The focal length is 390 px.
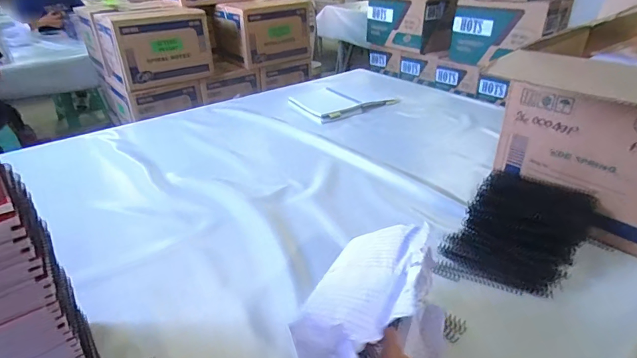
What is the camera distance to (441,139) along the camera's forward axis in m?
1.077

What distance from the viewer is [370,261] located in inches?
18.07

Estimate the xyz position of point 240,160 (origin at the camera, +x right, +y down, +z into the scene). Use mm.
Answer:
(-192, -47, 962)

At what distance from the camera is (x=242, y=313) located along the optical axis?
54.5 cm

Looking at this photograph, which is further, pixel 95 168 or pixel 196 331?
pixel 95 168

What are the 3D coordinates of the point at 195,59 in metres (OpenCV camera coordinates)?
(-0.536, -0.520, 1.696)

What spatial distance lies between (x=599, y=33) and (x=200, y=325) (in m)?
0.955

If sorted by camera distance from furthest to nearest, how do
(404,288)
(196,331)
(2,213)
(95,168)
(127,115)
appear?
(127,115), (95,168), (196,331), (404,288), (2,213)

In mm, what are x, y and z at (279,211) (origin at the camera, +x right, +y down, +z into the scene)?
(-75, 63, 746)

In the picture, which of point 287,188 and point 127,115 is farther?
point 127,115

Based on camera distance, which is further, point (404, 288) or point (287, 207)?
point (287, 207)

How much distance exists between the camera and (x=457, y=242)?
645 mm

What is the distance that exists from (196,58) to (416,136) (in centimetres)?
108.0

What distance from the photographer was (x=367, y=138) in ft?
3.651

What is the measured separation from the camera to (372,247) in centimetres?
48.7

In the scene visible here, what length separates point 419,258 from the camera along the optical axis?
42.4cm

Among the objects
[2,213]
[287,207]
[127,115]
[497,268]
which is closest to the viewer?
[2,213]

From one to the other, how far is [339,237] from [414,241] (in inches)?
9.49

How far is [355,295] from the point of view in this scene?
16.28 inches

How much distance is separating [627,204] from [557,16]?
1272 millimetres

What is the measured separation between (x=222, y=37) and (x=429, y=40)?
3.442 ft

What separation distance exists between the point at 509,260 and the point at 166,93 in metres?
1.525

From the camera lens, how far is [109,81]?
180.1 centimetres
